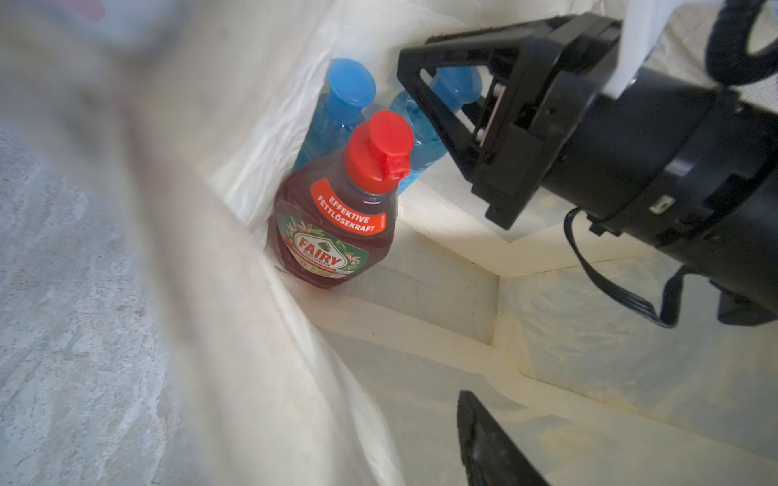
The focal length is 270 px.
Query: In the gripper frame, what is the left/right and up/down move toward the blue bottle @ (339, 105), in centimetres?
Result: Move the gripper 2.7 centimetres to the left and 8.6 centimetres up.
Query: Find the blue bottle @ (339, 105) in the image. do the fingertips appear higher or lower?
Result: The fingertips are lower in the image.
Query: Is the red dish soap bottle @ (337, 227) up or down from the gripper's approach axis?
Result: It's up.
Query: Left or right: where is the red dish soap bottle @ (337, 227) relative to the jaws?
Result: left
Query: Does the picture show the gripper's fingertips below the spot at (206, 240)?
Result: Yes.
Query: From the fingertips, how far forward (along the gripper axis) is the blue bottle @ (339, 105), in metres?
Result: Estimated 0.122 metres.
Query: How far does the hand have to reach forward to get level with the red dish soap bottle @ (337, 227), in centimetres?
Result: The red dish soap bottle @ (337, 227): 8.2 centimetres.
